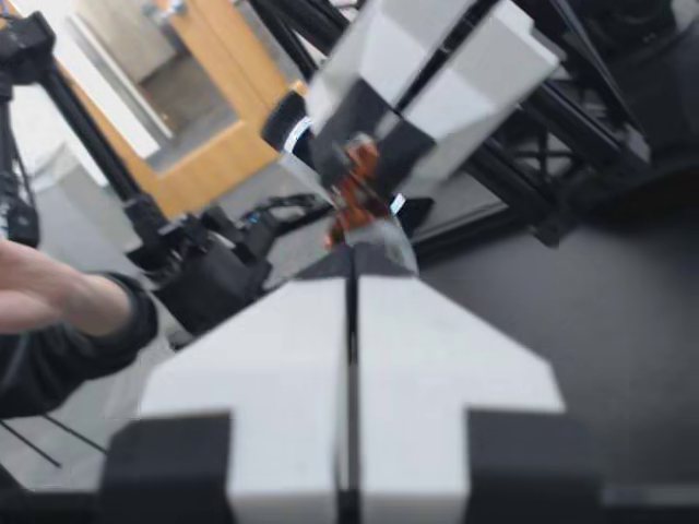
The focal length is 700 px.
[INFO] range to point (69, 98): 69.1 cm
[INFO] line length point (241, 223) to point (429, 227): 33.2 cm
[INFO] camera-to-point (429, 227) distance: 72.5 cm
